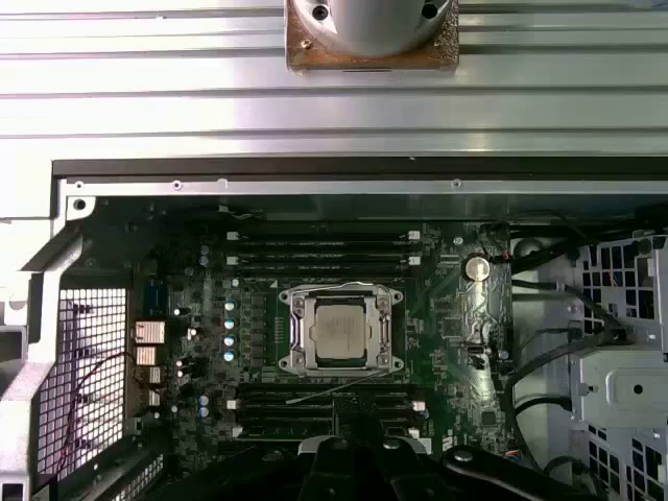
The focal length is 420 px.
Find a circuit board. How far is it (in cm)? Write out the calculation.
Position in the image: (231, 276)
Endpoints: (170, 349), (511, 327)
Apparent size = sqrt((511 - 170)^2 + (349 - 327)^2) = 342 px
Physical size: about 28.2 cm
Depth = focal length * physical size / apparent size = 420 * 28.2 / 342 = 34.6 cm
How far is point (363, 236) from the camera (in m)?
0.34
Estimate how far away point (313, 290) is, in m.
0.34
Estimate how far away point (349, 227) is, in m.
0.34
